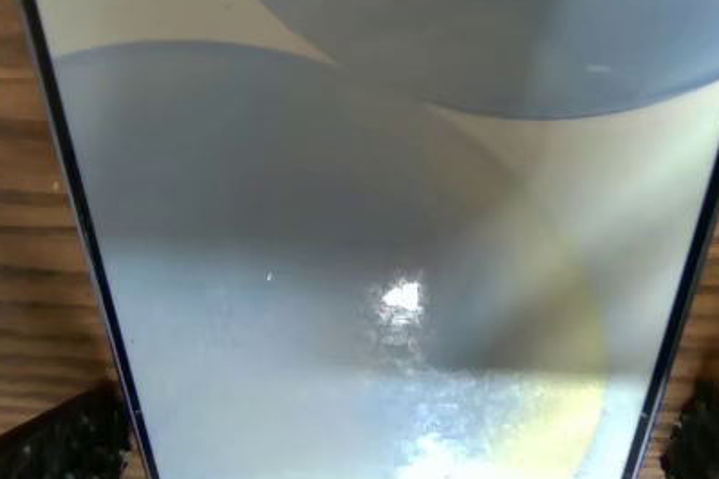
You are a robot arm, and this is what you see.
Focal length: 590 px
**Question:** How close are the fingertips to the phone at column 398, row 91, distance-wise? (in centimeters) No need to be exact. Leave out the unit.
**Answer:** 6

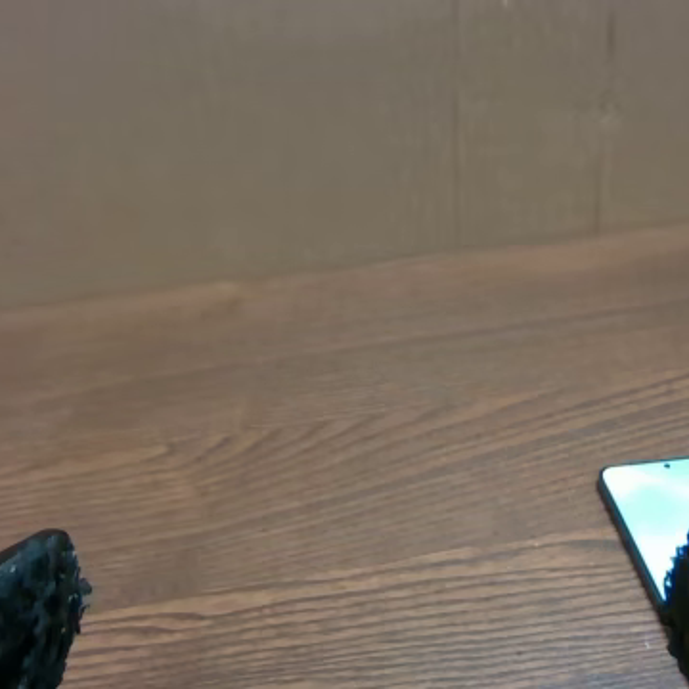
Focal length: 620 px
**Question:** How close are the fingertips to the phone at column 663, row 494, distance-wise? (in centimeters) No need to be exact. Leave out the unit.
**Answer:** 26

